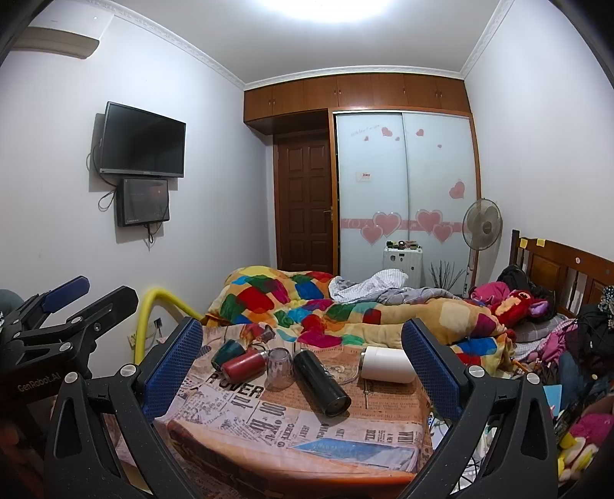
Judging by depth only, is point (240,179) nearer to the viewer than point (356,380)? Reply YES or NO. -> NO
Estimate the camera's range to point (126,344). Give it in cm. -> 112.8cm
Tell me the distance from the camera to point (117,233). Give it in cm. -> 111.1cm
Quick one: depth of point (378,101)? Give it in cm. -> 197.0cm
Please compute the straight-line distance between point (300,367) and point (126,344). Give it in cm. -> 128.2cm
